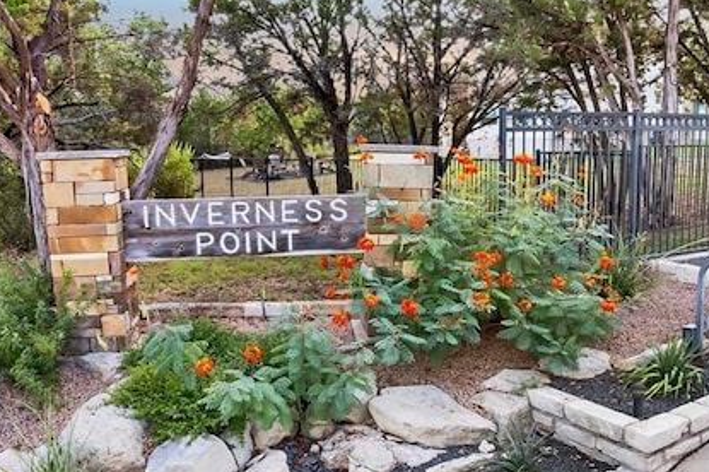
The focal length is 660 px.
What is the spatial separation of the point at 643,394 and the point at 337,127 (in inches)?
320

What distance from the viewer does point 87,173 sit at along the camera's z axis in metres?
3.62

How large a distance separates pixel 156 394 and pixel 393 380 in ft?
3.95

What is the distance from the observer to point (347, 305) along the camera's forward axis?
4299 millimetres

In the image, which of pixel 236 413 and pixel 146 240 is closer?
pixel 236 413

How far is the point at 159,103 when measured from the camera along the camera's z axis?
10.6 metres

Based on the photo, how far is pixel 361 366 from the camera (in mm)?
3230

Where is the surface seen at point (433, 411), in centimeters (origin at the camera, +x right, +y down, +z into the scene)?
(39, 86, 319)

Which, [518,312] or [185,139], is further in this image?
[185,139]

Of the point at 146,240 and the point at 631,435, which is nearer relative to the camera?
the point at 631,435

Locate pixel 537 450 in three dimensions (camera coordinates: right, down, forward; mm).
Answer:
(848, 994, 2985)

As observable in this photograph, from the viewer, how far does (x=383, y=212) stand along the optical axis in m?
3.87

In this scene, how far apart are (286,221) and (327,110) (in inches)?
283

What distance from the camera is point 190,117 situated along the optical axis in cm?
1192

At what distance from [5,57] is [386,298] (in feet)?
14.5

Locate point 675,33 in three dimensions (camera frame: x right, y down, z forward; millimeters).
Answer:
(4948, -3119, 9897)

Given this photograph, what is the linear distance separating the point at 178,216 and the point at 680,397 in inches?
112

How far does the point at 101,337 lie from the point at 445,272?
76.1 inches

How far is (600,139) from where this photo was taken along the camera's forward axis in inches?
224

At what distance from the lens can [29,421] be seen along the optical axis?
3.21 metres

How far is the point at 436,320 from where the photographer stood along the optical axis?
345cm

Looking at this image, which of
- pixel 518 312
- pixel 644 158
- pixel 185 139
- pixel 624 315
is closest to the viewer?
pixel 518 312

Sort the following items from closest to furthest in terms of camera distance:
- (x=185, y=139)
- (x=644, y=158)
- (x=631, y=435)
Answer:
(x=631, y=435), (x=644, y=158), (x=185, y=139)
